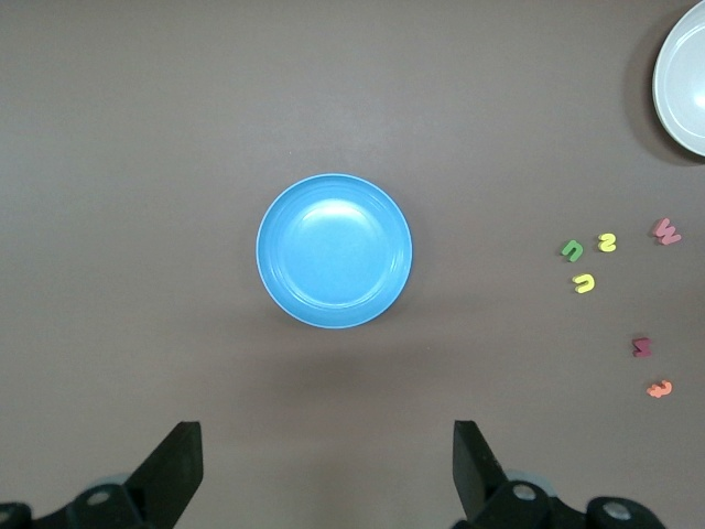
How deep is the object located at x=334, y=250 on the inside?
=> about 1.9 cm
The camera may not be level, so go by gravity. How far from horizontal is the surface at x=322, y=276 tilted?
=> about 3 deg
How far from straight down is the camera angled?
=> about 7 deg
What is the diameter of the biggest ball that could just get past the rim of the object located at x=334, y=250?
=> about 18.5 cm
